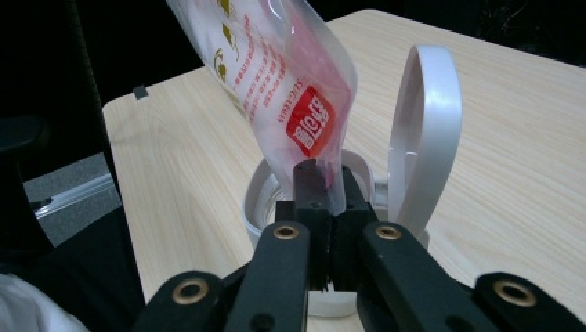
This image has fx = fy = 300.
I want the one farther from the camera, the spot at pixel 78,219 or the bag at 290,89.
The spot at pixel 78,219
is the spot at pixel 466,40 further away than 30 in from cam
No
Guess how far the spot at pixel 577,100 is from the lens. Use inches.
Around 14.2 in
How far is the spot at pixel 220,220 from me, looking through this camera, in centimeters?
Around 29.8 cm
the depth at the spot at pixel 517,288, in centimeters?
Around 5.7 cm
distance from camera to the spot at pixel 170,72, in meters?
Around 1.110 m
